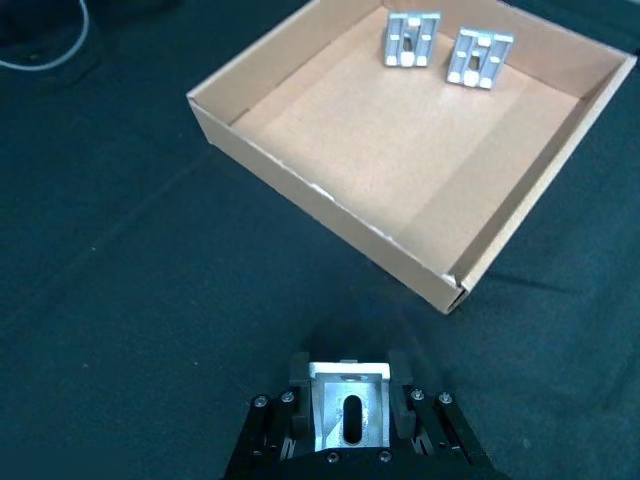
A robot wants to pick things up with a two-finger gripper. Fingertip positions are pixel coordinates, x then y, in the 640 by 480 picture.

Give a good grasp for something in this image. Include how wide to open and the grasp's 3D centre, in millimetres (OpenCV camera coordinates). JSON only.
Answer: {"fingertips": [[438, 72], [505, 70]], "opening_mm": 48, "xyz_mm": [110, -122, 281]}

